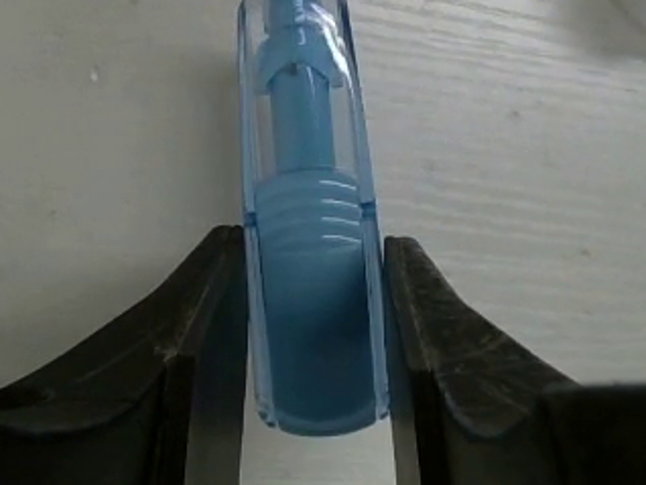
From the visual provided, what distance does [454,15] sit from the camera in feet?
0.62

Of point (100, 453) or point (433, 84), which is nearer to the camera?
point (100, 453)

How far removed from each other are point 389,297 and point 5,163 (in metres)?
0.11

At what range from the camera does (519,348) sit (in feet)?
0.30

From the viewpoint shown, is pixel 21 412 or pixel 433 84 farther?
pixel 433 84

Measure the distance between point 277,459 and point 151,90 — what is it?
9.2 cm

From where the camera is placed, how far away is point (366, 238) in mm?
143

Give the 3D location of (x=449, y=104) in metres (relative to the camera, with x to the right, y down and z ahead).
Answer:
(0.031, -0.034, 0.191)

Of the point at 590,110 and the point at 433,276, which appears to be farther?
the point at 590,110

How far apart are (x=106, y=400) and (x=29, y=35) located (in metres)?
0.13

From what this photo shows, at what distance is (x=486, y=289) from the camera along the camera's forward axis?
0.20 metres

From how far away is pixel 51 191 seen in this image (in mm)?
184

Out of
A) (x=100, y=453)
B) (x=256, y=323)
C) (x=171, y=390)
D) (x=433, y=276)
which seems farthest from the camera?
(x=256, y=323)

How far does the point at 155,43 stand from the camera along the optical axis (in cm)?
18.3

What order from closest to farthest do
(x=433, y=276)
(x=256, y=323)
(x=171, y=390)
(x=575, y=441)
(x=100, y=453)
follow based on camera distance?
(x=575, y=441)
(x=100, y=453)
(x=171, y=390)
(x=433, y=276)
(x=256, y=323)

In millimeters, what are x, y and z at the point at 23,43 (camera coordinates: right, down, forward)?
(-68, -45, 180)

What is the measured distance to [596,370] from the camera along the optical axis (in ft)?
0.66

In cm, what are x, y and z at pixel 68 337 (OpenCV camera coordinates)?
(-5.8, 2.1, 18.7)

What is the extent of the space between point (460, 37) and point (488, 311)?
6.8 cm

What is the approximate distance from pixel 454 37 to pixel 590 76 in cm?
3.6

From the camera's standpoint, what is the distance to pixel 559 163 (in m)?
0.20

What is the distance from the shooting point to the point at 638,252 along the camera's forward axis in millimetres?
199

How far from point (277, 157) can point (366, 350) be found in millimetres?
38
